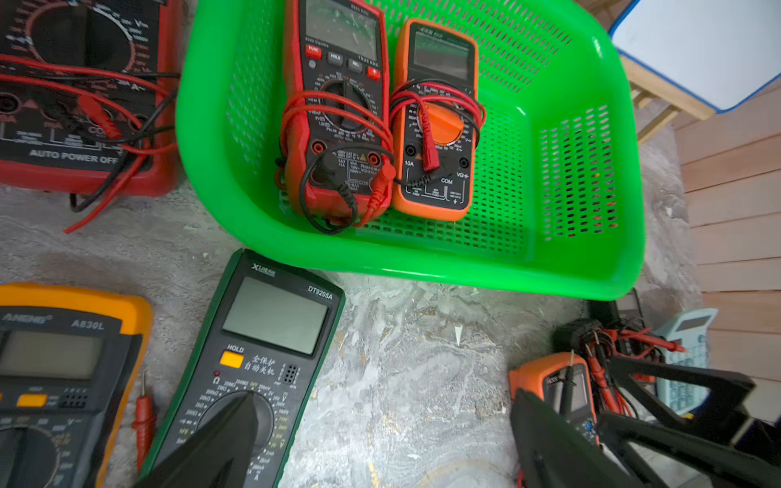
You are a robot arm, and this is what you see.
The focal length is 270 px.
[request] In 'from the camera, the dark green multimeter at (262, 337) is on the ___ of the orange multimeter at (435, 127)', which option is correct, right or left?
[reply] Left.
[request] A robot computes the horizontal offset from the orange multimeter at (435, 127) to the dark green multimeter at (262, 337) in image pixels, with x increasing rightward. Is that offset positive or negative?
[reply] Negative.
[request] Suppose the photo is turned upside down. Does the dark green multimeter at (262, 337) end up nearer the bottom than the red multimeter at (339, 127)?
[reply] No.
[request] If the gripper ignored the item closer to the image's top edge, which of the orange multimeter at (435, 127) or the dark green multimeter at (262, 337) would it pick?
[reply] The dark green multimeter.
